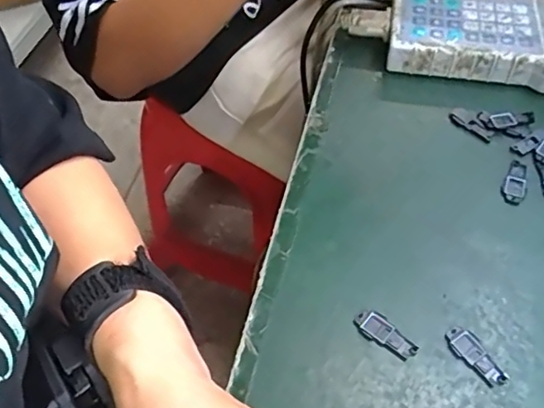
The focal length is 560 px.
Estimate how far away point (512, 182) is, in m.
0.404
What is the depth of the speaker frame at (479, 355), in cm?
32.8
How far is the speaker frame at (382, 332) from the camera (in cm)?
33.5
